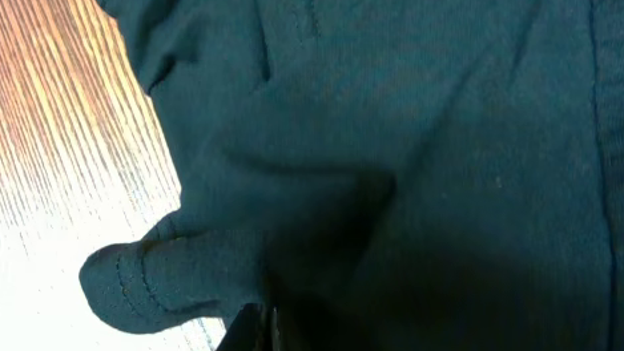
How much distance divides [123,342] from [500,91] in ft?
0.567

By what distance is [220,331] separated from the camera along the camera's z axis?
16.6 cm

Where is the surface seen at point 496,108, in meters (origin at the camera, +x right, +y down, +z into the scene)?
(0.063, -0.023, 0.154)

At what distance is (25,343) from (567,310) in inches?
8.26

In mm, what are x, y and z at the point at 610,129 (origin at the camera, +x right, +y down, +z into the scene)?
(95, -15, 148)

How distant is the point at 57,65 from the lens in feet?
0.599

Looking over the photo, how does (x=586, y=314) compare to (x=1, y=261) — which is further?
(x=1, y=261)

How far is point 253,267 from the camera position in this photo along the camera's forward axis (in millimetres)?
145

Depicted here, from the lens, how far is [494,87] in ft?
0.507

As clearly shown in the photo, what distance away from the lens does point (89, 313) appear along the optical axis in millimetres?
173

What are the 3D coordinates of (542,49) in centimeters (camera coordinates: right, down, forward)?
(7.8, -4.3, 15.4)

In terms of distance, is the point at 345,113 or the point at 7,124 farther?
the point at 7,124

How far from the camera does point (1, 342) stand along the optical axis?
17.7 cm

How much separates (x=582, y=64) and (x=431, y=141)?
5.4cm

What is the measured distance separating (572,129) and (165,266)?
0.472 feet

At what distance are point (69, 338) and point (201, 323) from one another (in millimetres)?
61

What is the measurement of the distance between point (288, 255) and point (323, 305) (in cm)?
2.3

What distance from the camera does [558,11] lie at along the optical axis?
0.506 feet

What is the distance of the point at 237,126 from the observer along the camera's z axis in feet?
0.518

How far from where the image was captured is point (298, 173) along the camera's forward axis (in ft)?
0.510
